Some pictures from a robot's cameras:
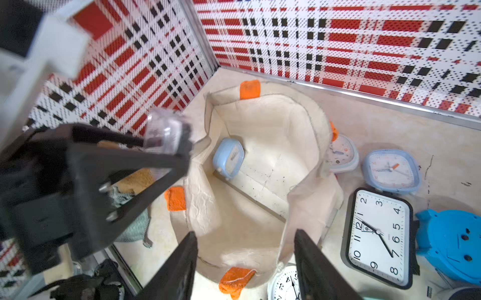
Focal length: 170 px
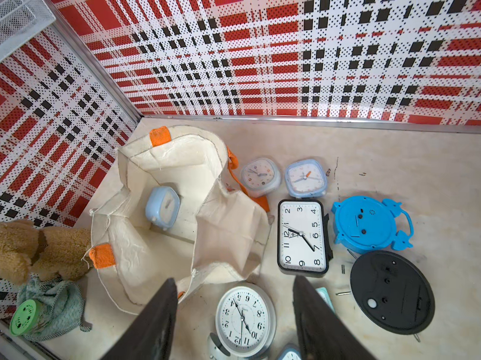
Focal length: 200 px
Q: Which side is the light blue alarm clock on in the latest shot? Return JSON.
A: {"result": "left"}
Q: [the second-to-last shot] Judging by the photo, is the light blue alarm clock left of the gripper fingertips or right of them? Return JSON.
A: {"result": "right"}
